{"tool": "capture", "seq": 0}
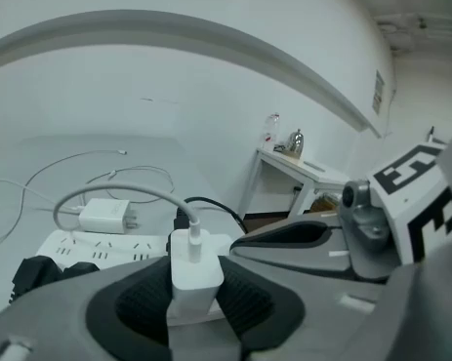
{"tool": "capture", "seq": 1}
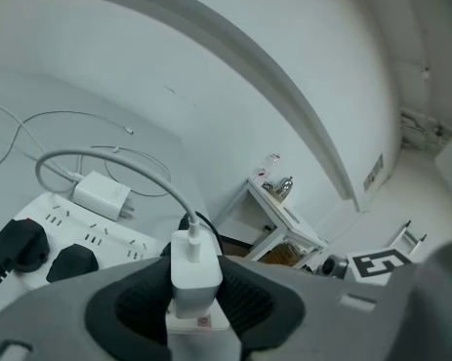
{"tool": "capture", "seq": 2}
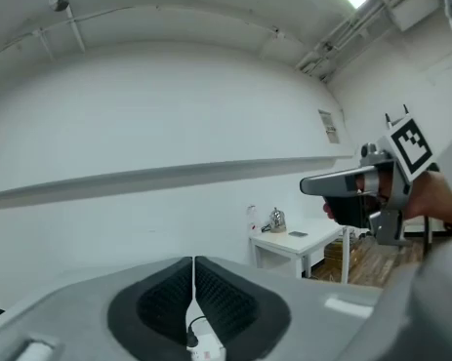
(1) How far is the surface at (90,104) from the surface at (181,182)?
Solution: approx. 112.9 centimeters
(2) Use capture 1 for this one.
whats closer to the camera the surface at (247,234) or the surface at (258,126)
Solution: the surface at (258,126)
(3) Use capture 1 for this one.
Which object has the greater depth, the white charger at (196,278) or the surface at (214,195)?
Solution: the surface at (214,195)
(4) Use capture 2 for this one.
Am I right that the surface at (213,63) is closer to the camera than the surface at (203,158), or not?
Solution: no
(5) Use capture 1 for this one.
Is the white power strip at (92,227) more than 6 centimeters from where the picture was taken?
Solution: yes
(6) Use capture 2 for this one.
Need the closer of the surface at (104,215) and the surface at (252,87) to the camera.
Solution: the surface at (104,215)
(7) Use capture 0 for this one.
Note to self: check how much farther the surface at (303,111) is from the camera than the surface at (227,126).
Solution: approx. 20.6 centimeters
